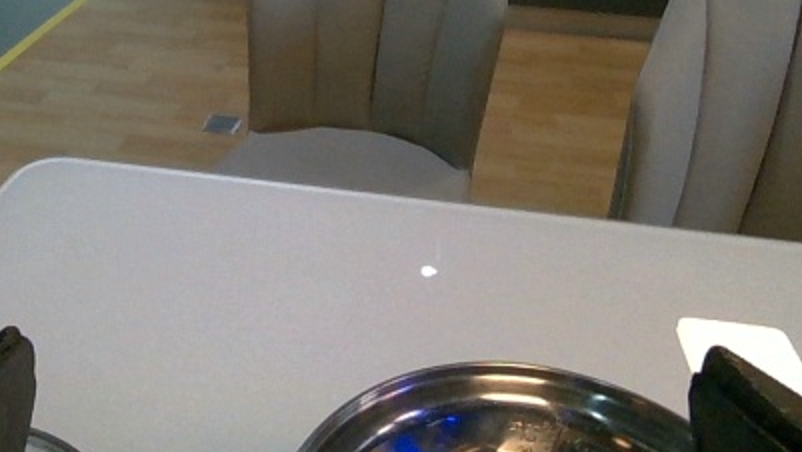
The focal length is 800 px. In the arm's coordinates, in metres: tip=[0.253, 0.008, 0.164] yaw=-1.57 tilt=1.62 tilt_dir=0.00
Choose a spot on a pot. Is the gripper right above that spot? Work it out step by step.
Pot: at (509, 395)
Where the gripper would land: below the image
Error right in the image ≈ 0.106 m
Error up in the image ≈ 0.219 m
Image right, in the arm's axes = (cos(yaw), sin(yaw)) = (cos(-1.57), sin(-1.57)) = (0.001, -1.000)
Image up, in the arm's axes = (-sin(yaw), cos(yaw)) = (1.000, 0.001)
Move = error right × image right + error up × image up = 0.106 × (0.001, -1.000) + 0.219 × (1.000, 0.001) = (0.219, -0.106) m
New position = tip + move = (0.253, 0.008) + (0.219, -0.106) = (0.472, -0.098) m
Distance to move = √(0.219² + (-0.106)²) = 0.243 m
Lined up (within 0.02 m)? 0.243 ≥ 0.02, so no
